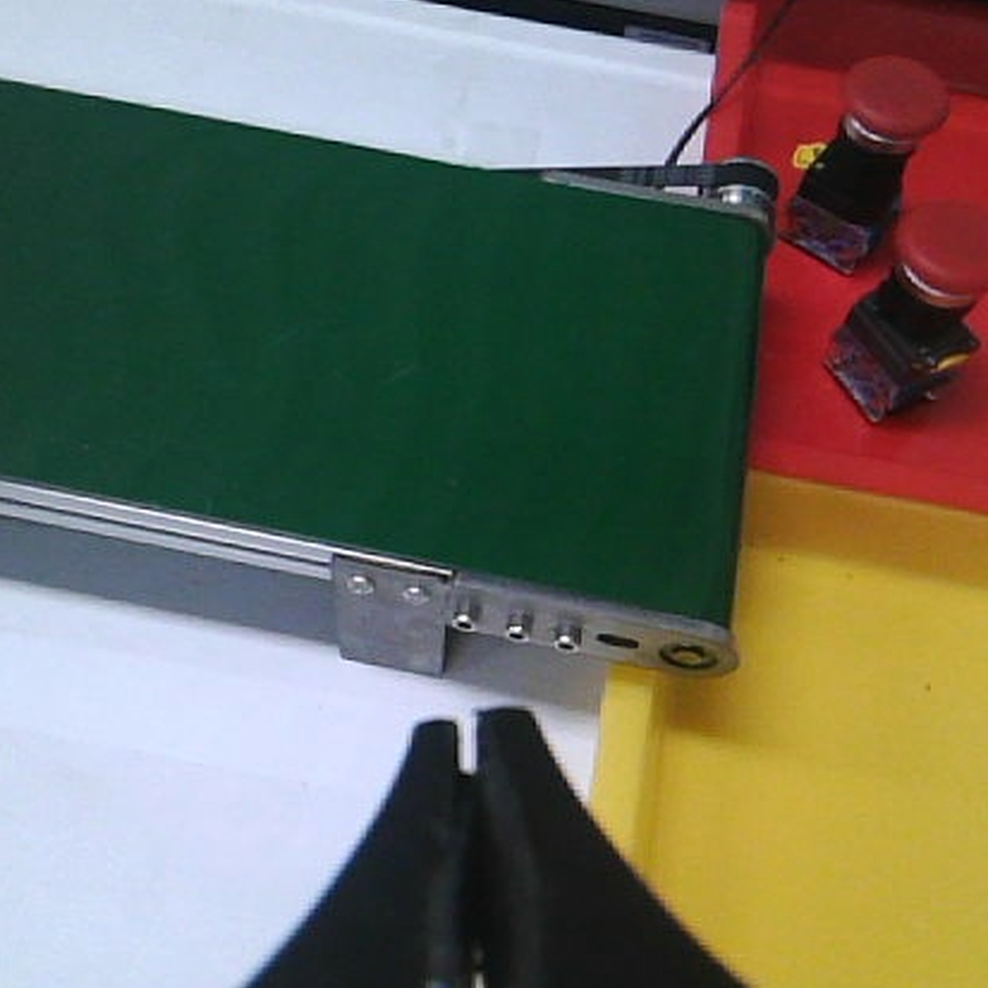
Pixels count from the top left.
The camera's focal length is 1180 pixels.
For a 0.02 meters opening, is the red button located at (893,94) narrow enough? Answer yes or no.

No

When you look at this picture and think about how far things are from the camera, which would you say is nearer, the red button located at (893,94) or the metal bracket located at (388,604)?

The metal bracket

